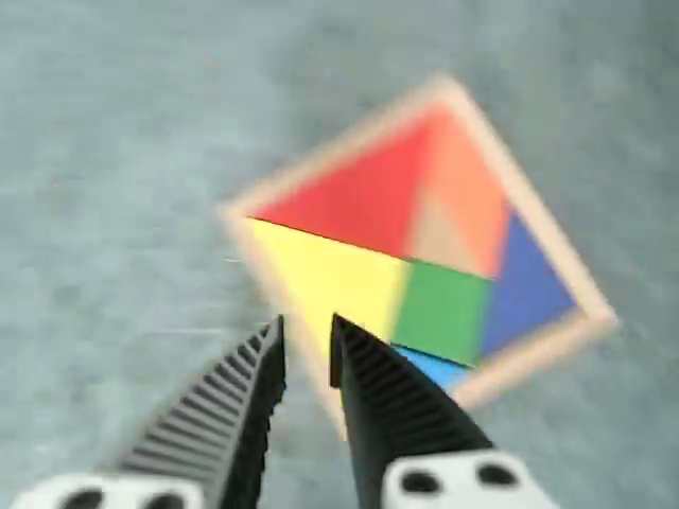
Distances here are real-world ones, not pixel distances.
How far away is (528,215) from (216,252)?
0.439 feet

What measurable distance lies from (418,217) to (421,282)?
27mm

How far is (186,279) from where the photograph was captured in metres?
0.216

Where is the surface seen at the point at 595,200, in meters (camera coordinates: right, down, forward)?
(0.108, -0.020, 0.196)

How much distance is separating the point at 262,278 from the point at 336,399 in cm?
6.1

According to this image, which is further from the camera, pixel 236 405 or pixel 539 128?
pixel 539 128

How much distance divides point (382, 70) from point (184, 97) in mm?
87

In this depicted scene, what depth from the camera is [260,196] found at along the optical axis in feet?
0.692

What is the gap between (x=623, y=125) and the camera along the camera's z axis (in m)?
0.196

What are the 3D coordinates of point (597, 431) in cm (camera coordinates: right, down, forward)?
(10.9, 7.3, 19.7)

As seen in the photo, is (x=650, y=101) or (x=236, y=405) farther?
(x=650, y=101)

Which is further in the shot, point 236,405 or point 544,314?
point 544,314

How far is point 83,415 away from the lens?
0.717ft

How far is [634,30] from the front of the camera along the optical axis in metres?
0.193

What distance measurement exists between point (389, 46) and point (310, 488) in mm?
191

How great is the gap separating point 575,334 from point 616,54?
0.114 meters

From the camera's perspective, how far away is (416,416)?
0.088m

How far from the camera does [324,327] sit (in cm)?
20.4

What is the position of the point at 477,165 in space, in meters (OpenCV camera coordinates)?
(0.061, -0.035, 0.198)

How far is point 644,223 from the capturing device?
19.6 centimetres

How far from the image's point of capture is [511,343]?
199mm
